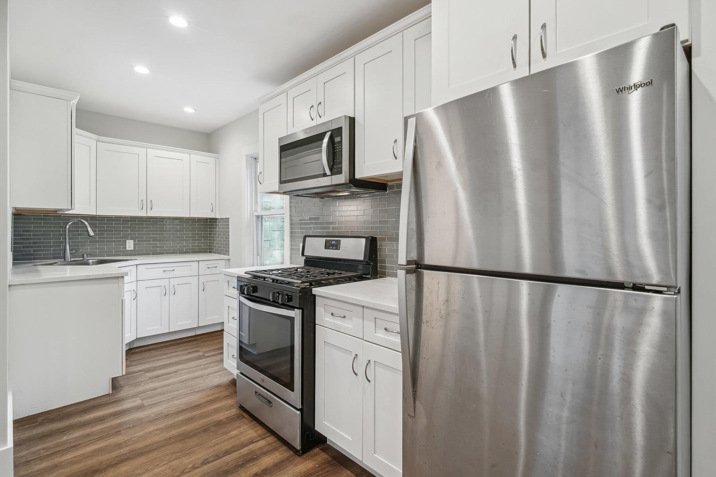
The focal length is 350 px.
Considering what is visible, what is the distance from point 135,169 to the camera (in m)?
4.05

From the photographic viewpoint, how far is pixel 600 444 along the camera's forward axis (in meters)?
0.85

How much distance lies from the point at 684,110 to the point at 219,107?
13.1 feet

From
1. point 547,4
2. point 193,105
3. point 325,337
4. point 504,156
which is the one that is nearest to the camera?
point 504,156

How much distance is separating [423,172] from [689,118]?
2.31ft

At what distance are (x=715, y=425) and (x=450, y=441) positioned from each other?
0.67 m

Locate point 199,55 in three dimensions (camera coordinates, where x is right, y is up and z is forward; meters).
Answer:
(-1.24, 1.44, 2.74)

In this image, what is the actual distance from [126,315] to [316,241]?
2146 millimetres

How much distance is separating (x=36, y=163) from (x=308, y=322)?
8.48 feet

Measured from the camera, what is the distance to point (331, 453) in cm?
202

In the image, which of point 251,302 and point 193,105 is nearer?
point 251,302

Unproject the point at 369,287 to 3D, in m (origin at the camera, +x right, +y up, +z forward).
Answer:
(0.07, -0.29, 2.03)

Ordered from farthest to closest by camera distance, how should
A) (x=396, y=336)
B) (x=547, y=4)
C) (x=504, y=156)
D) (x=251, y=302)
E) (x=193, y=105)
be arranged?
(x=193, y=105), (x=251, y=302), (x=396, y=336), (x=547, y=4), (x=504, y=156)

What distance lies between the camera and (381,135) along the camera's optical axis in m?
2.09

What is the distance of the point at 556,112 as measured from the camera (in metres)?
0.92

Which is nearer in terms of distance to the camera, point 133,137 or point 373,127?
point 373,127

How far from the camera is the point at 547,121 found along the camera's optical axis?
0.93 metres

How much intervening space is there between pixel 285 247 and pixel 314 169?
1.15 meters

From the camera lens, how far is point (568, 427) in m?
0.90

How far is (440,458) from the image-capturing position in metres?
1.18

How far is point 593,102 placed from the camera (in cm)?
86

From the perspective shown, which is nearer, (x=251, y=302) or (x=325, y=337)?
(x=325, y=337)

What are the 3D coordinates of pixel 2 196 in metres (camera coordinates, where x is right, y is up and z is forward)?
(-1.46, 0.17, 1.43)
